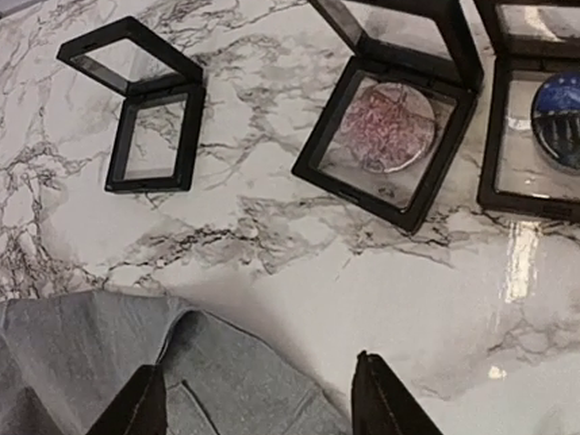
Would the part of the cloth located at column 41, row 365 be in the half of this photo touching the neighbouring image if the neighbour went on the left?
Yes
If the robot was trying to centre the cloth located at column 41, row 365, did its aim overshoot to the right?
Yes
